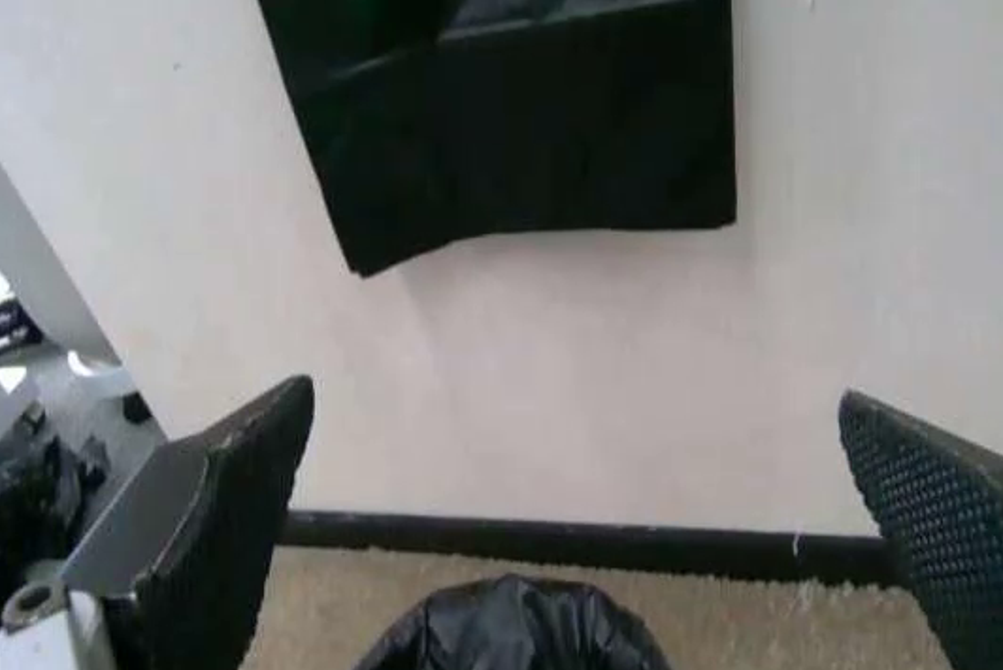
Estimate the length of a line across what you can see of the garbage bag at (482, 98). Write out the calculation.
True span ≈ 30.4 cm
Edges: (293, 104), (730, 92)
Span in pixels = √((730 − 293)² + (104 − 92)²) = 437 px
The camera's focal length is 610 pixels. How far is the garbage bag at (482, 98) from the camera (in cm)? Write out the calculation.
Depth = focal length × true span / span in pixels = 610 × 30.4 / 437 = 42.4 cm
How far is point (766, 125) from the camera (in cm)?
42.5
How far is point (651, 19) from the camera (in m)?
0.36
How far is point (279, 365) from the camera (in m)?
0.70
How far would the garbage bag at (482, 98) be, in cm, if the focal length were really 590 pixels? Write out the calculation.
Depth = focal length × true span / span in pixels = 590 × 30.4 / 437 = 41.0 cm
